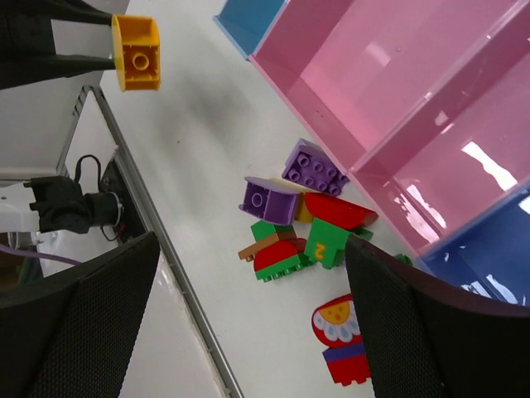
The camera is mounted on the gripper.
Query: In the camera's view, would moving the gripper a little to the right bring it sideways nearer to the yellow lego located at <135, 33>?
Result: no
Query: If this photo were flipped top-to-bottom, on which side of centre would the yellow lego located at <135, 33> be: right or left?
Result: left
